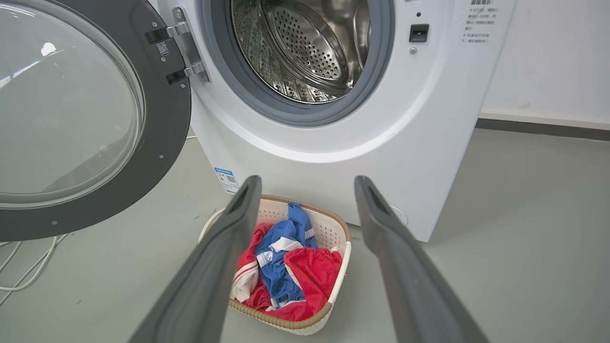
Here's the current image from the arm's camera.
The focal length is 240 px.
1. What's the depth of the spot at (90, 325) in this frame in cm?
about 54.5 centimetres
2. Which is further off, the spot at (156, 159) or the spot at (116, 31)?
the spot at (156, 159)
3. How far is the spot at (376, 278) beyond the spot at (176, 11) as seen from the camera in cm?
about 11.5 centimetres
